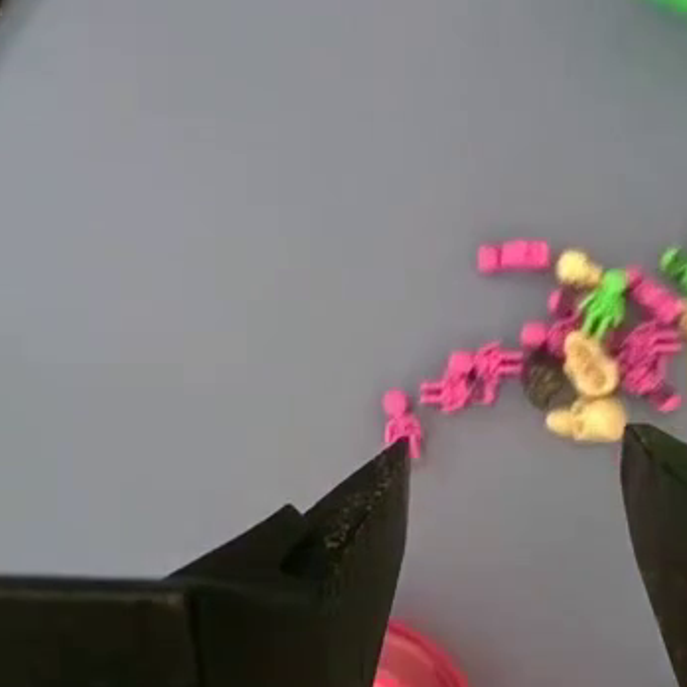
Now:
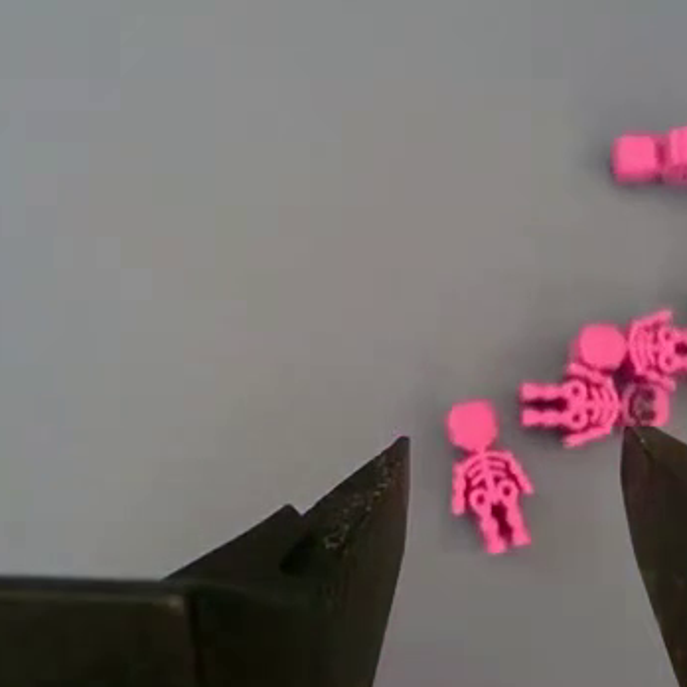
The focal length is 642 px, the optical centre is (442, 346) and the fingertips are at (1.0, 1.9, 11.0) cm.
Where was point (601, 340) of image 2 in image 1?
[461, 358]
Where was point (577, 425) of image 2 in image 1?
[445, 402]
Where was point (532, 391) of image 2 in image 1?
[425, 385]
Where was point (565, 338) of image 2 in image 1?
[444, 357]
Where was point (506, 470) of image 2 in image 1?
[411, 424]
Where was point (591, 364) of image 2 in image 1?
[455, 371]
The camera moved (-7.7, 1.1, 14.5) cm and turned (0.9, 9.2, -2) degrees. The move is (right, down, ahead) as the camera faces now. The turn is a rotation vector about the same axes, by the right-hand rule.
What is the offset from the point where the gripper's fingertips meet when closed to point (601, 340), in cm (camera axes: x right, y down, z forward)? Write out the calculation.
In image 1: (461, 358)
Lens distortion: small
Without the rotation = (461, 358) rotated by (-0.9, -9.2, 2) degrees = (357, 367)
Shift in x = 357 - 601 = -244 px
Pixels from centre = 357 - 442 = -85 px
Depth = (focal length * move right - pixels from centre * move ahead) / shift = (642 * (-7.7) - (-85) * 14.5) / (-244) = (-4943.4 - (-1232.5)) / (-244) = -3710.9 / (-244) = 15.2 cm
Right of the camera = (x - centre x) * depth / focal length = (601 - 442) * 15.2 / 642 = 3.8 cm
Down from the camera = (y - centre y) * depth / focal length = (340 - 346) * 15.2 / 642 = -0.1 cm
From the fingertips = (right, down, depth) - fingertips = (3.8, -0.1, 15.2) - (1.0, 1.9, 11.0) = (2.8, -2.0, 4.2) cm
If I closed now, would that point be between the fingertips? no
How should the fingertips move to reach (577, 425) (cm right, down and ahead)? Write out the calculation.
In image 1: (445, 402)
Lens distortion: small
Without the rotation = (445, 402) rotated by (-0.9, -9.2, 2) degrees = (339, 411)
Shift in x = 339 - 577 = -238 px
Pixels from centre = 339 - 442 = -103 px
Depth = (focal length * move right - pixels from centre * move ahead) / shift = (642 * (-7.7) - (-103) * 14.5) / (-238) = (-4943.4 - (-1493.5)) / (-238) = -3449.9 / (-238) = 14.5 cm
Right of the camera = (x - centre x) * depth / focal length = (577 - 442) * 14.5 / 642 = 3.0 cm
Down from the camera = (y - centre y) * depth / focal length = (425 - 346) * 14.5 / 642 = 1.8 cm
From the fingertips = (right, down, depth) - fingertips = (3.0, 1.8, 14.5) - (1.0, 1.9, 11.0) = (2.0, -0.1, 3.5) cm
If I closed now, would that point be between the fingertips? no
